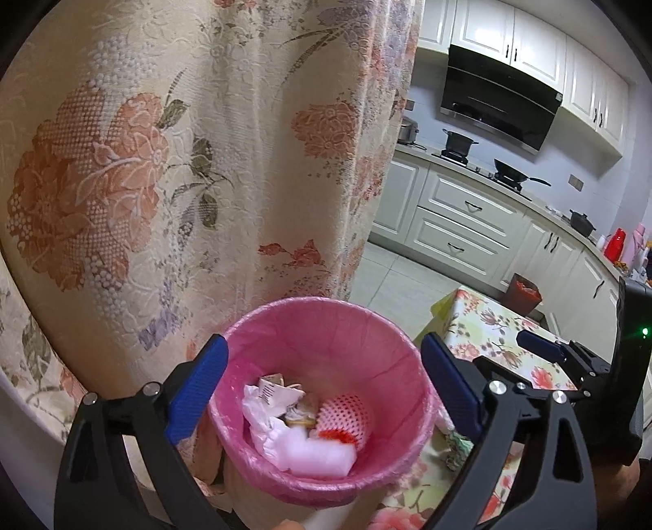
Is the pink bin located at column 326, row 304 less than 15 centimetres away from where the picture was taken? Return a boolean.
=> False
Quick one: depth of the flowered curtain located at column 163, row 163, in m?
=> The flowered curtain located at column 163, row 163 sits about 0.111 metres away.
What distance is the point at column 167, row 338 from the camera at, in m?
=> The camera is 0.141 metres from the point at column 167, row 338.
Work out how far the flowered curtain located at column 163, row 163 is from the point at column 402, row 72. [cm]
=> About 49.0 centimetres.
